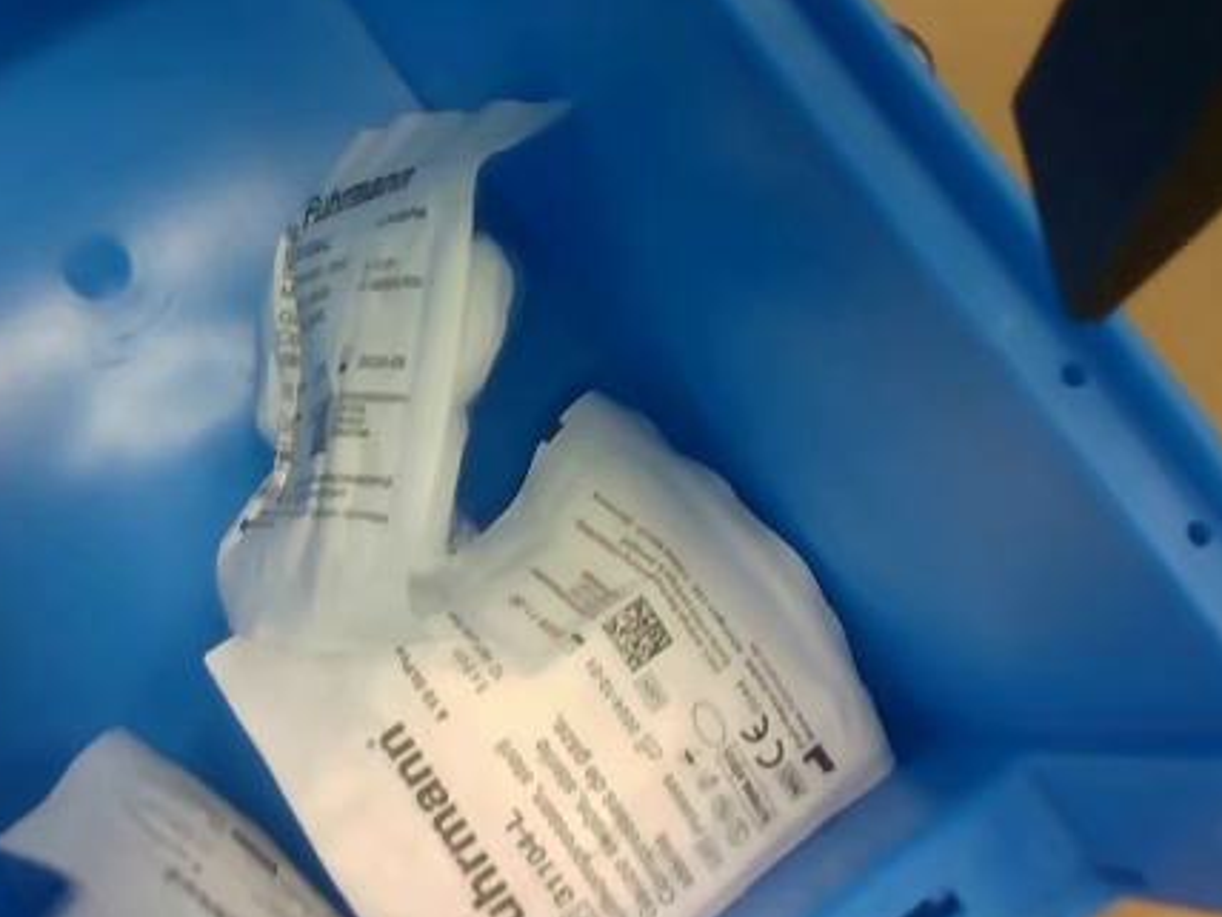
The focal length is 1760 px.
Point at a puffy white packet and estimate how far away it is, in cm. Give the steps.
Pixel: (532, 789)
Edges: (334, 877), (799, 560)
Apparent span = √((799 - 334)² + (877 - 560)²) = 563 px
True span ≈ 8.2 cm
Distance = focal length × true span / apparent span = 1760 × 8.2 / 563 = 25.6 cm
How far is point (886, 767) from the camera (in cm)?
25.3
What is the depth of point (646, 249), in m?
0.249
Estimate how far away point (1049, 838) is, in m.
0.224
